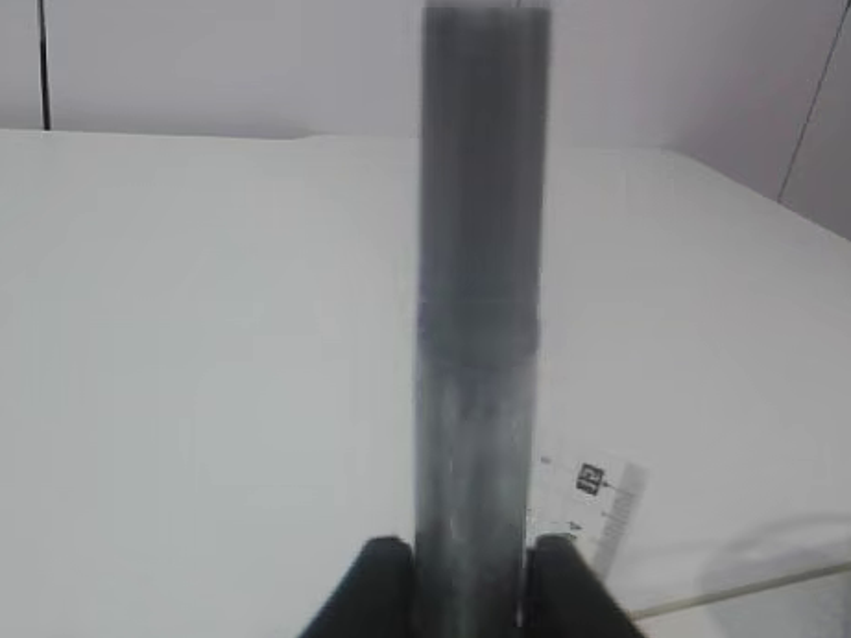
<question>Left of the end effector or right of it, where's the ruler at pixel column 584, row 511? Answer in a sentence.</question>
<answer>I'd say right.</answer>
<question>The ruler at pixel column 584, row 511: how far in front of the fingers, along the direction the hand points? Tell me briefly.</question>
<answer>Roughly 4.4 cm ahead of the tips.</answer>
